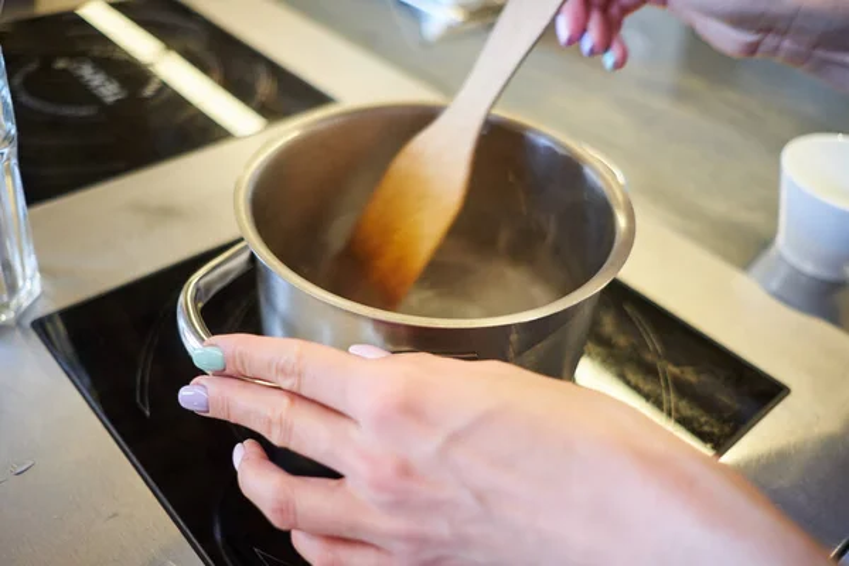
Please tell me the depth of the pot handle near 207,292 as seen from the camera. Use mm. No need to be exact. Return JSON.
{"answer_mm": 554}
